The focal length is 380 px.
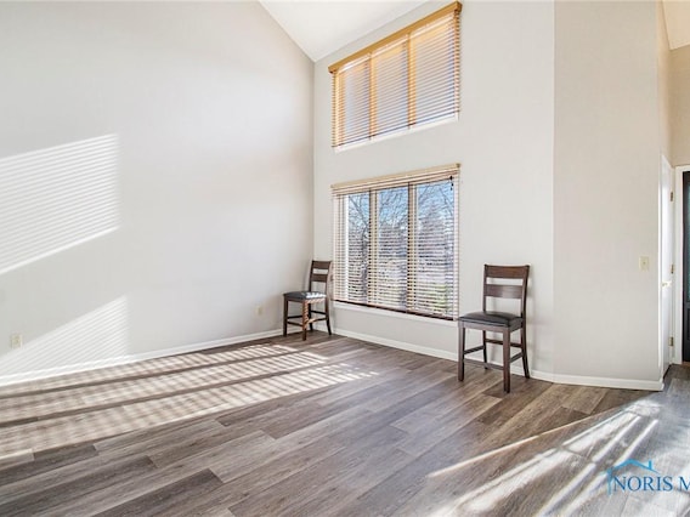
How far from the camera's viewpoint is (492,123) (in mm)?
3676

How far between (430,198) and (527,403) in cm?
229

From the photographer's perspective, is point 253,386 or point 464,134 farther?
point 464,134

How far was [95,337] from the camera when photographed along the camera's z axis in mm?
3779

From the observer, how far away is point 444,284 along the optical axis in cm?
409

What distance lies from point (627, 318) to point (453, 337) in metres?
1.52

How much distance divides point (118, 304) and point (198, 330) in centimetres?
92

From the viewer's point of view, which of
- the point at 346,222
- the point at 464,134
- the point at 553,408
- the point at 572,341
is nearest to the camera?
the point at 553,408

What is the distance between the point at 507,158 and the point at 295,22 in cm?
347

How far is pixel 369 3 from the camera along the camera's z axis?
4.48 meters

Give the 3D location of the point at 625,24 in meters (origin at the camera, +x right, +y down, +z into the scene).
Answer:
(2.30, -1.92, 3.08)

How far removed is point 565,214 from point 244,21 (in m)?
4.42

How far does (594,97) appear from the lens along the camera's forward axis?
10.4ft

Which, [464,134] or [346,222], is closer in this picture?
[464,134]

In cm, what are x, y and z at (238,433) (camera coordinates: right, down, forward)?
(-69, 114, 245)

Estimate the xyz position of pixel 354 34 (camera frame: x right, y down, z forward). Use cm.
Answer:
(12, -295, 497)

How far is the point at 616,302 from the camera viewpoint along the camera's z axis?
10.4 feet

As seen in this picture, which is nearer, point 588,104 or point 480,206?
point 588,104

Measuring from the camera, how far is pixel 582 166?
10.6 ft

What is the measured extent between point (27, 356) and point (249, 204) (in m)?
2.72

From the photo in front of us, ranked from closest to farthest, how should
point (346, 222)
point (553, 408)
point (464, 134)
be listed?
point (553, 408) < point (464, 134) < point (346, 222)

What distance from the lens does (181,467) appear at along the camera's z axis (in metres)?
2.07

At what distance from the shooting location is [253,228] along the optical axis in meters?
4.95
